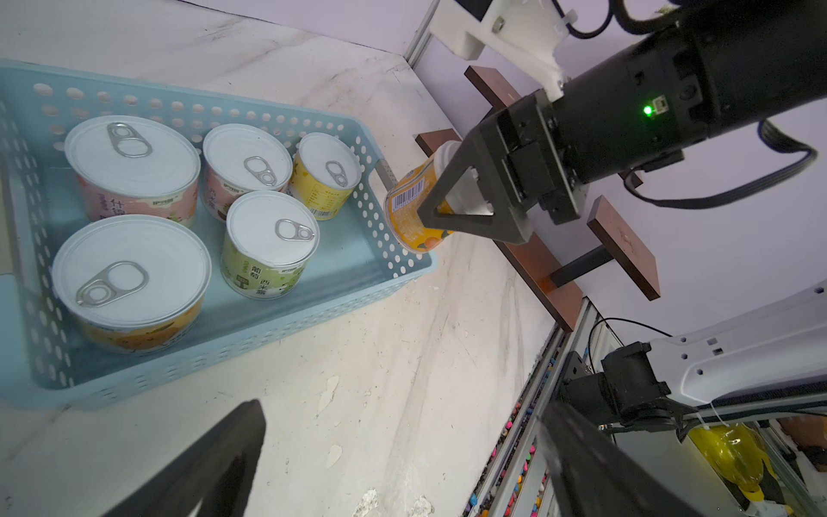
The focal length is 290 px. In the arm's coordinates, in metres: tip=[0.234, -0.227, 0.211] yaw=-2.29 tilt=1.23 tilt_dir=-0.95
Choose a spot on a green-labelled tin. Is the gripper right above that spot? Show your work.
Green-labelled tin: pixel (271, 238)
Going straight down, the gripper lands at: (271, 472)
Offset right in the image ≈ -0.055 m
Offset up in the image ≈ 0.147 m
Image right, in the arm's axes = (cos(yaw), sin(yaw)) = (cos(-2.29), sin(-2.29)) = (-0.659, -0.752)
Image up, in the arm's axes = (-sin(yaw), cos(yaw)) = (0.752, -0.659)
Move = offset right × image right + offset up × image up = -0.055 × (-0.659, -0.752) + 0.147 × (0.752, -0.659) = (0.147, -0.056) m
Goal = tip + move = (0.234, -0.227) + (0.147, -0.056) = (0.381, -0.283) m
Distance to move = √(0.147² + (-0.056)²) = 0.157 m
Lined up (within 0.02 m)? 0.157 ≥ 0.02, so no
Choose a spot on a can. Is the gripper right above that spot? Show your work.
Can: pixel (133, 160)
Going straight down, the gripper lands at: (271, 472)
Offset right in the image ≈ -0.161 m
Offset up in the image ≈ 0.167 m
Image right, in the arm's axes = (cos(yaw), sin(yaw)) = (cos(-2.29), sin(-2.29)) = (-0.659, -0.752)
Image up, in the arm's axes = (-sin(yaw), cos(yaw)) = (0.752, -0.659)
Move = offset right × image right + offset up × image up = -0.161 × (-0.659, -0.752) + 0.167 × (0.752, -0.659) = (0.232, 0.011) m
Goal = tip + move = (0.234, -0.227) + (0.232, 0.011) = (0.466, -0.216) m
Distance to move = √(0.232² + 0.011²) = 0.232 m
Lined up (within 0.02 m)? 0.232 ≥ 0.02, so no
